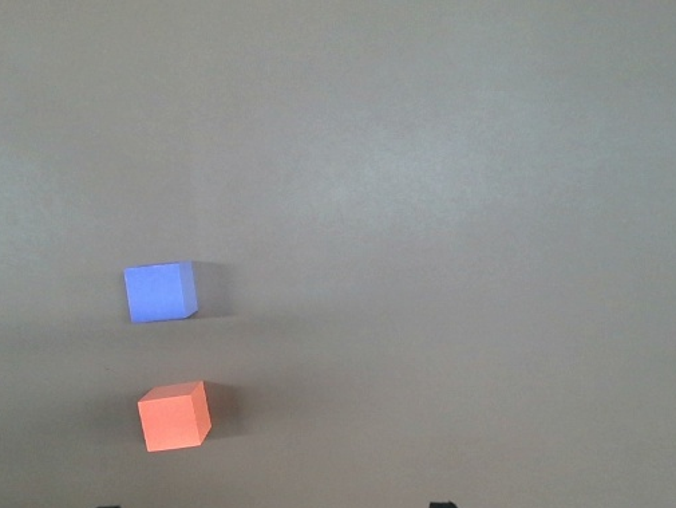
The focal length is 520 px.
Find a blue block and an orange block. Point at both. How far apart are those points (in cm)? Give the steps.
Blue block: pixel (161, 288), depth ≈ 55.1 cm
Orange block: pixel (176, 414), depth ≈ 57.9 cm
Difference in the image plane ≈ 13.9 cm
Depth difference = 57.9 - 55.1 = 2.8 cm
Total distance = sqrt(difference in the image plane^2 + depth difference^2) = sqrt(13.9^2 + 2.8^2) = 14.2 cm
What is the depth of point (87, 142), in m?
0.587
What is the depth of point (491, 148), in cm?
58.0
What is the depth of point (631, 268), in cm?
60.0
